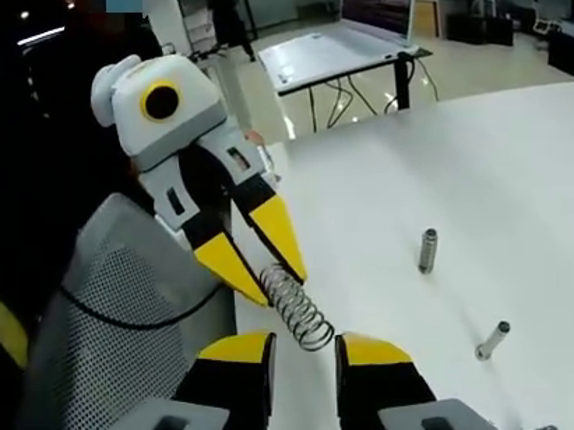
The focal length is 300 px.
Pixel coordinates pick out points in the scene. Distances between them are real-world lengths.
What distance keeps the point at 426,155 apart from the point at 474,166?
0.08 metres

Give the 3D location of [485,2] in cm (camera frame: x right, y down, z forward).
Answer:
(338.6, -367.3, 321.3)

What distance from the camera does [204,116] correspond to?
0.19m

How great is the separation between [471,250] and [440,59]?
4.01 m

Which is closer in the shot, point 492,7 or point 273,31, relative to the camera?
point 492,7

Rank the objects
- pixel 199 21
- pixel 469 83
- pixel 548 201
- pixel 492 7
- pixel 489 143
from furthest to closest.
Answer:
1. pixel 199 21
2. pixel 492 7
3. pixel 469 83
4. pixel 489 143
5. pixel 548 201

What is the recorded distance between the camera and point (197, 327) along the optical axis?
0.950 feet

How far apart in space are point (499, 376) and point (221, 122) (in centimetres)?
32.3

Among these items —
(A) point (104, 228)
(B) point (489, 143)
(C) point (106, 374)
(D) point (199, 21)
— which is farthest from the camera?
(D) point (199, 21)

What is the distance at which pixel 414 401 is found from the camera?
0.06 meters

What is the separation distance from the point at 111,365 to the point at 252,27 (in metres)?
6.22

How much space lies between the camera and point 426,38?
161.10 inches

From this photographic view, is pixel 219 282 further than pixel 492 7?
No

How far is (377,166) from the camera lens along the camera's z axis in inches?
17.65

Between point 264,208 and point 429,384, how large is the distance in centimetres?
20.9

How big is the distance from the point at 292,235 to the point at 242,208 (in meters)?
0.04

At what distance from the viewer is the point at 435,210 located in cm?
35.3

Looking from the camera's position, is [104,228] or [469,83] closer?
[104,228]

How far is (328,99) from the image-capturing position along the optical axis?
2738mm

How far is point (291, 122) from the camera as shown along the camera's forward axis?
8.352 ft

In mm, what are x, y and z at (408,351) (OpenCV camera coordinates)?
(111, 127, 237)

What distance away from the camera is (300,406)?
22.5cm

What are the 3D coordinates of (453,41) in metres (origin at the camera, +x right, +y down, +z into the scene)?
(2.796, -2.948, 3.792)
